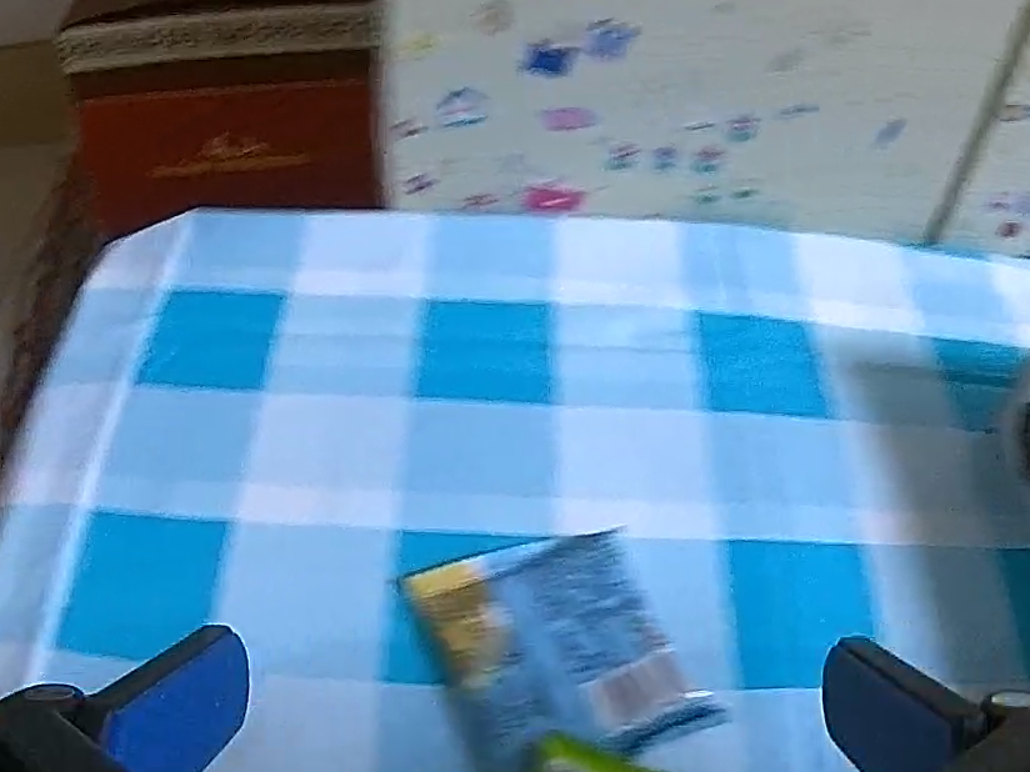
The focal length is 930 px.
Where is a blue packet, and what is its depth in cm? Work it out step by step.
Position in the image: (548, 636)
Endpoints: (468, 697), (646, 606)
Size in the image = sqrt((646 - 468)**2 + (697 - 606)**2) = 200 px
Real size ~ 5.9 cm
Depth = focal length * real size / size in the image = 930 * 5.9 / 200 = 27.4 cm
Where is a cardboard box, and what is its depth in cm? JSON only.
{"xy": [221, 26], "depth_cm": 49.7}
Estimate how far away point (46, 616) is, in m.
0.270
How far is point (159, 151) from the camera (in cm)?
55.5
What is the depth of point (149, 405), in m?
0.327
